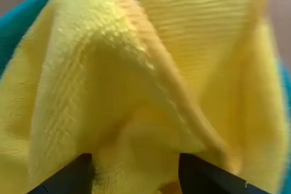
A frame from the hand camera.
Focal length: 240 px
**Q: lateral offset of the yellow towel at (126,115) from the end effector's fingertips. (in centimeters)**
Roughly 0.6 cm to the left for the yellow towel at (126,115).

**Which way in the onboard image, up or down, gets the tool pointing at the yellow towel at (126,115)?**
Up, in its own frame.

